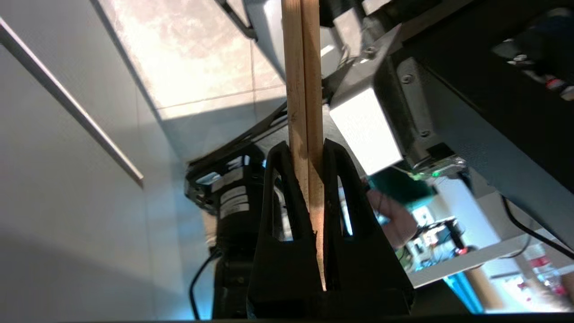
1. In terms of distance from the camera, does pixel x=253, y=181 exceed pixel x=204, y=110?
No.
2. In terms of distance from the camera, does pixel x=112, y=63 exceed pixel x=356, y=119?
Yes.
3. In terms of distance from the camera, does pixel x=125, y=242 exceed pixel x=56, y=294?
Yes.
